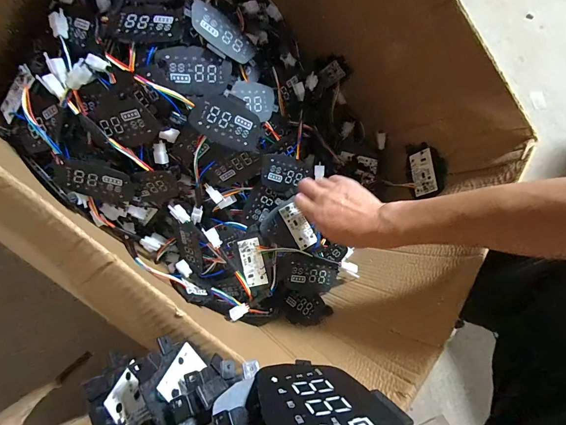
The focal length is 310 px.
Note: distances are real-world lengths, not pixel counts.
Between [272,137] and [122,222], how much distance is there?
31.3cm

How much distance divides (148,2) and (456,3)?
1.380 ft

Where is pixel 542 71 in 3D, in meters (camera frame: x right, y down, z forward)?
(0.779, -0.422, 0.944)

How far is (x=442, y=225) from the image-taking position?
0.343m

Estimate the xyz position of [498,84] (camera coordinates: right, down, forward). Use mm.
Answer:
(286, -170, 419)

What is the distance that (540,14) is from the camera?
1056mm

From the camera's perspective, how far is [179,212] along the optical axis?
0.543 meters

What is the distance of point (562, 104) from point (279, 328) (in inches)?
40.80

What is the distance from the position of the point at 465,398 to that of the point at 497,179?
1.623 feet

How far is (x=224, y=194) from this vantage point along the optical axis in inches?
21.76

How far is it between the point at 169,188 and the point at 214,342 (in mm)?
308

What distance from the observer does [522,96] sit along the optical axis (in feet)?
3.040

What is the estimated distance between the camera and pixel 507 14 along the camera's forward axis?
1.033m

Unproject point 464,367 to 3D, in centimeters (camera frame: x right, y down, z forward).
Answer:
(39.6, 33.9, 68.7)

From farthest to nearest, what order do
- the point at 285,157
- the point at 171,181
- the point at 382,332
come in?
1. the point at 285,157
2. the point at 171,181
3. the point at 382,332

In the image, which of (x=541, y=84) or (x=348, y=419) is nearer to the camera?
(x=348, y=419)

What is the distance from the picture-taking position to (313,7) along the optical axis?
0.591 metres

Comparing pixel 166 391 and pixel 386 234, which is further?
pixel 386 234

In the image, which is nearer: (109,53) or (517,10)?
(109,53)

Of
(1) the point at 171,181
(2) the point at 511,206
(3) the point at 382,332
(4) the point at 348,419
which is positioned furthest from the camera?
(1) the point at 171,181

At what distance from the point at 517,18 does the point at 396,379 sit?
1.253 m

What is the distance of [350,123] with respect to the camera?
2.223ft

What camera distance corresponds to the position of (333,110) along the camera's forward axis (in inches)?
26.23
